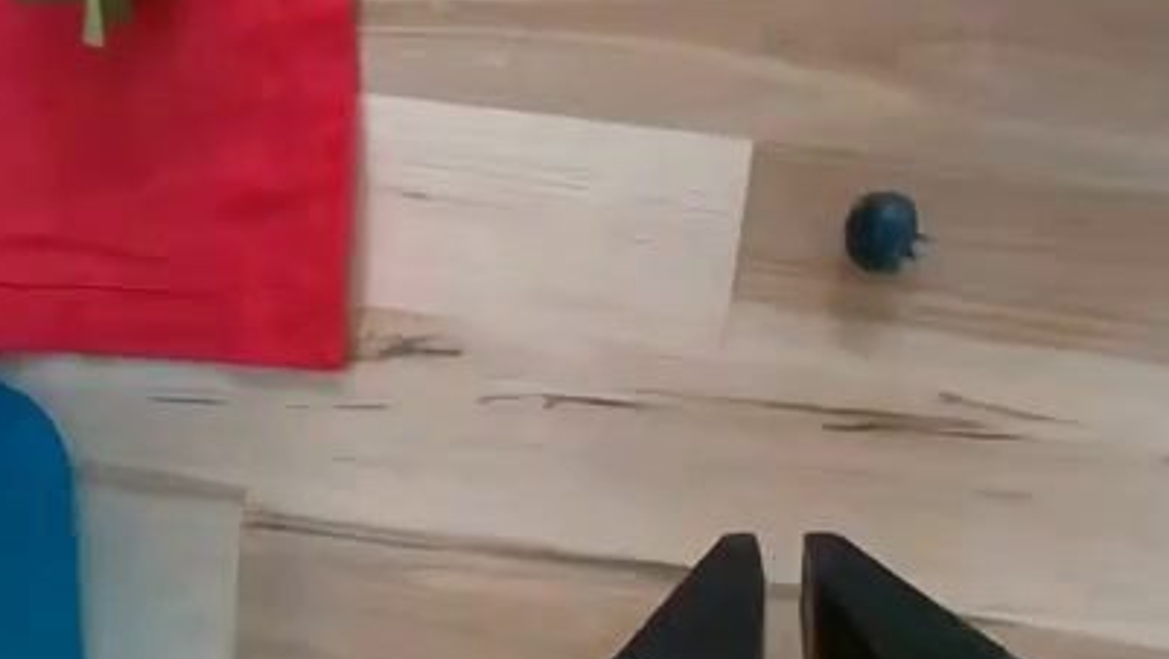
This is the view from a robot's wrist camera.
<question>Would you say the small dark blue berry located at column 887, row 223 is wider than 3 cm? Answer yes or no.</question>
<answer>no</answer>
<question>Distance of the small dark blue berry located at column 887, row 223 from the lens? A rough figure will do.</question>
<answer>18 cm</answer>
